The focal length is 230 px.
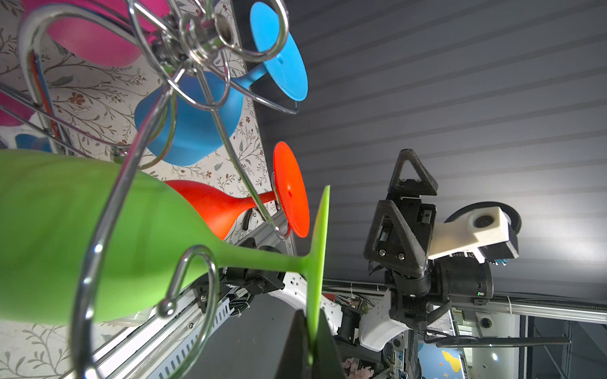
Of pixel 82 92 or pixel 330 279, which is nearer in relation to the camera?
pixel 82 92

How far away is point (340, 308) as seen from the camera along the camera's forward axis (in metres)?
0.551

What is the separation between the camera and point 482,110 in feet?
1.714

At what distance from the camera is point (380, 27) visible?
1.845 ft

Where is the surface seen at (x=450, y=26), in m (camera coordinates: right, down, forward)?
(0.333, -0.344, 0.508)

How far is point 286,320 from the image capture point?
74.9 centimetres

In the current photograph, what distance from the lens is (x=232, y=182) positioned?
578 millimetres

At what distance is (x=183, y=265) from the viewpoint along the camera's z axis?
0.094m

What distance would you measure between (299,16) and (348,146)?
1.187 ft

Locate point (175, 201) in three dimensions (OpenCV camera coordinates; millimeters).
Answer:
(-65, 6, 117)

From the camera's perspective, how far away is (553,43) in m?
0.450

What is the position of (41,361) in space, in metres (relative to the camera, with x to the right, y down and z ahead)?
(-0.310, 0.191, 0.273)

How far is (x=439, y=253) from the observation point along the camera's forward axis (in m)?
0.276

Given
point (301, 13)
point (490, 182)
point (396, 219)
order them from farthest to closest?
1. point (301, 13)
2. point (490, 182)
3. point (396, 219)

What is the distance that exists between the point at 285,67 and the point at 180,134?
12.1 centimetres

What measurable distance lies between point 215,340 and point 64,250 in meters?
0.504

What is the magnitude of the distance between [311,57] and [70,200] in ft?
2.190

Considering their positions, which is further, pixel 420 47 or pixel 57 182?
pixel 420 47

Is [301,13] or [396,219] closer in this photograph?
[396,219]

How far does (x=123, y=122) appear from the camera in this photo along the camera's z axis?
37.2cm

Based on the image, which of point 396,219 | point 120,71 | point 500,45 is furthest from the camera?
point 500,45

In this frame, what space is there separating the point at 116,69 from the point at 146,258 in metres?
0.415

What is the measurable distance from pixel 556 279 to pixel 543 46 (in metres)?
0.511
